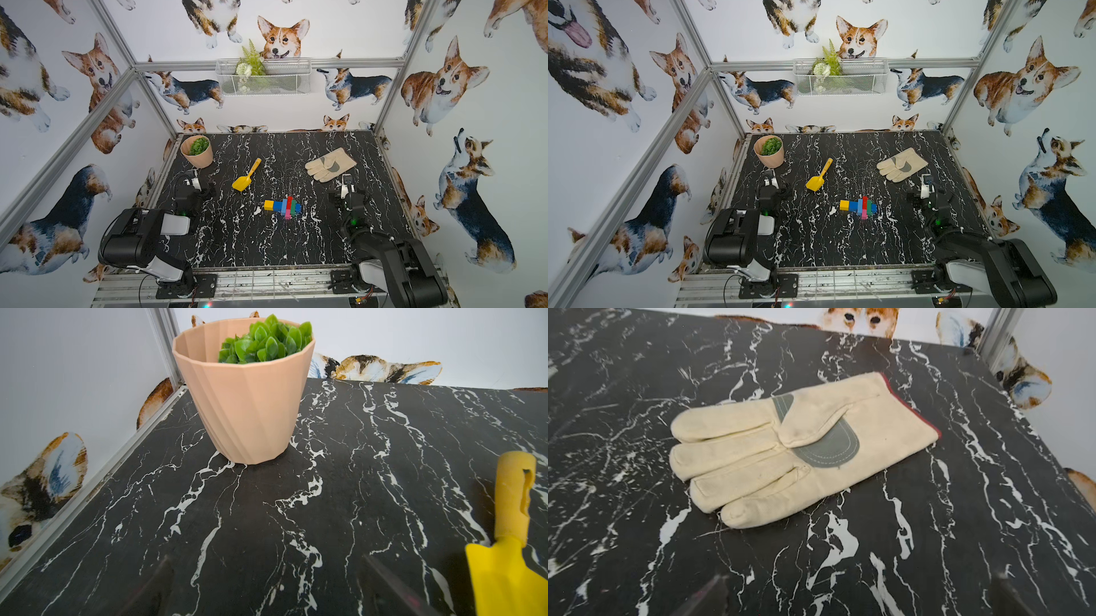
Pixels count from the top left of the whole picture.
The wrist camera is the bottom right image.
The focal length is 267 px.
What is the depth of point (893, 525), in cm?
22.6
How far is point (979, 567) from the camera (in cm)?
21.3
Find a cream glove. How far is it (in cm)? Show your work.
Position in the image: (796, 449)
Edges: (678, 476), (931, 425)
Apparent span = √((931 − 678)² + (476 − 425)²) = 258 px
Real span ≈ 25.2 cm
Depth = focal length × real span / apparent span = 267 × 25.2 / 258 = 26.1 cm
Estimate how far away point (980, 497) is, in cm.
26.1
